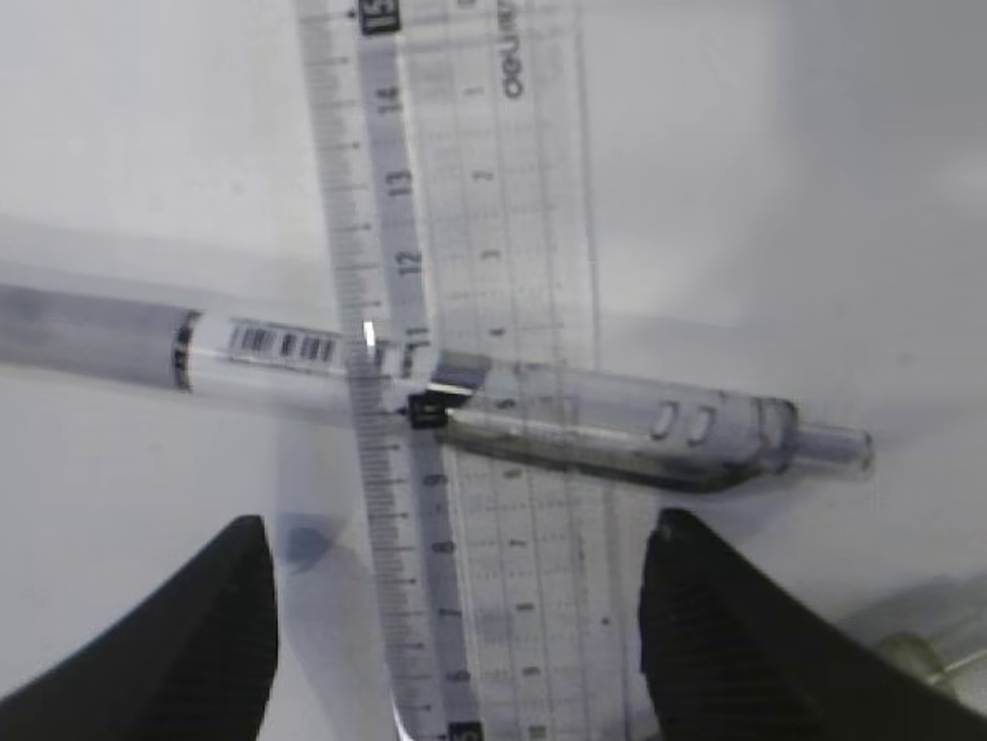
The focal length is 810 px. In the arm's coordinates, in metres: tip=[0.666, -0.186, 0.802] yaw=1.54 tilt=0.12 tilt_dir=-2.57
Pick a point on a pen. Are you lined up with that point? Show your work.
Pen: pixel (673, 437)
Where the gripper would land: (453, 530)
Gap right in the image ≈ 0.030 m
Gap up in the image ≈ 0.018 m
Image right, in the arm's axes = (cos(yaw), sin(yaw)) = (cos(1.54), sin(1.54)) = (0.031, 1.000)
Image up, in the arm's axes = (-sin(yaw), cos(yaw)) = (-1.000, 0.031)
Move = gap right * image right + gap up * image up = 0.030 * (0.031, 1.000) + 0.018 * (-1.000, 0.031) = (-0.017, 0.031) m
Goal = tip + move = (0.666, -0.186) + (-0.017, 0.031) = (0.649, -0.155) m
Distance to move = sqrt((-0.017)^2 + 0.031^2) = 0.035 m
Lined up (within 0.02 m)? 0.035 >= 0.02, so no
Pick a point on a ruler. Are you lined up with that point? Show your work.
Ruler: pixel (448, 114)
Where the gripper would land: (453, 530)
Gap right in the image ≈ -0.001 m
Gap up in the image ≈ 0.059 m
Image right, in the arm's axes = (cos(yaw), sin(yaw)) = (cos(1.54), sin(1.54)) = (0.031, 1.000)
Image up, in the arm's axes = (-sin(yaw), cos(yaw)) = (-1.000, 0.031)
Move = gap right * image right + gap up * image up = -0.001 * (0.031, 1.000) + 0.059 * (-1.000, 0.031) = (-0.059, 0.001) m
Goal = tip + move = (0.666, -0.186) + (-0.059, 0.001) = (0.607, -0.185) m
Distance to move = sqrt((-0.059)^2 + 0.001^2) = 0.059 m
Lined up (within 0.02 m)? 0.059 >= 0.02, so no
